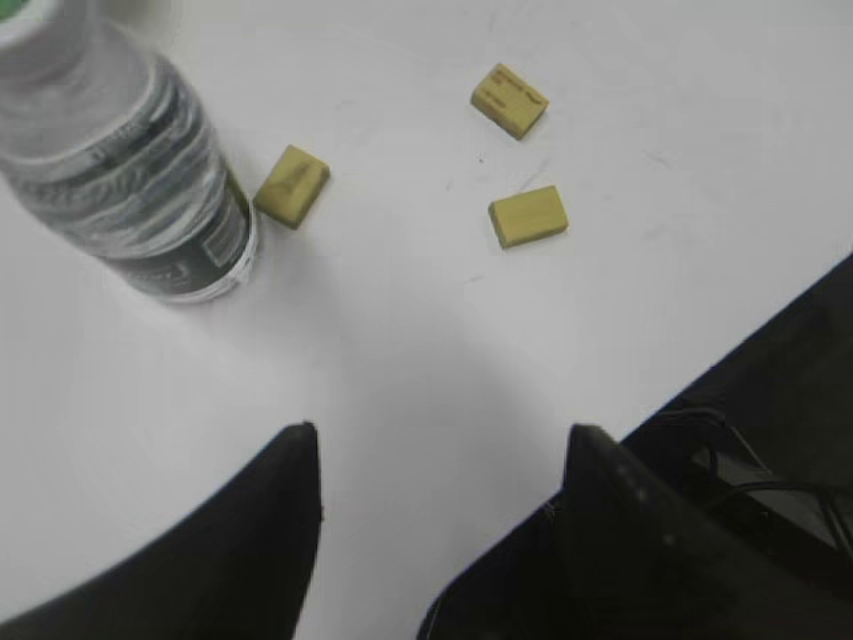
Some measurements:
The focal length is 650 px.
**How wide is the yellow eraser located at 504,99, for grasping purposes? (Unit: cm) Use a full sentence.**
The estimated width of the yellow eraser located at 504,99 is 3.0 cm.

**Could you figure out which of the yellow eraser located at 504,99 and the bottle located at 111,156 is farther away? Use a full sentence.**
Checking the yellow eraser located at 504,99 against the bottle located at 111,156, the farther from the camera turns out to be the yellow eraser.

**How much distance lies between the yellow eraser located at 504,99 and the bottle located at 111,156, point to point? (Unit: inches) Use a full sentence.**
A straight line from the yellow eraser located at 504,99 to the bottle located at 111,156 would be 7.5 in long.

